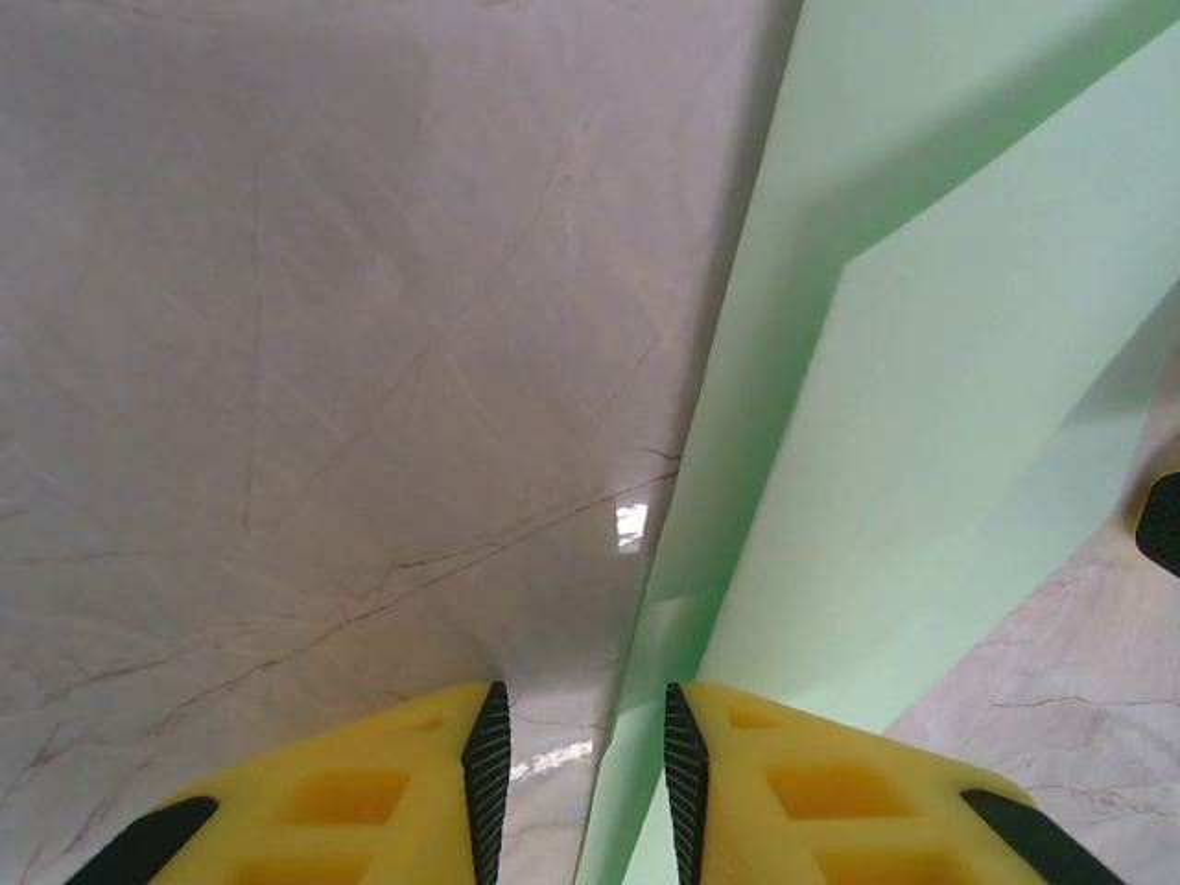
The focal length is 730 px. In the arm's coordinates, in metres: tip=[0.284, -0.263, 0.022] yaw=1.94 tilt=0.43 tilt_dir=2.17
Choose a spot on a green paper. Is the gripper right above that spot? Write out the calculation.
Green paper: at (908, 93)
Going straight down, the gripper lands at: (570, 695)
Error right in the picture: about 0.042 m
Error up in the picture: about 0.074 m
Picture right, in the arm's axes = (cos(yaw), sin(yaw)) = (cos(1.94), sin(1.94)) = (-0.361, 0.933)
Picture up, in the arm's axes = (-sin(yaw), cos(yaw)) = (-0.933, -0.361)
Move = error right * picture right + error up * picture up = 0.042 * (-0.361, 0.933) + 0.074 * (-0.933, -0.361) = (-0.084, 0.012) m
Target = tip + move = (0.284, -0.263) + (-0.084, 0.012) = (0.200, -0.251) m
Distance to move = sqrt((-0.084)^2 + 0.012^2) = 0.085 m
Lined up (within 0.02 m)? 0.085 >= 0.02, so no
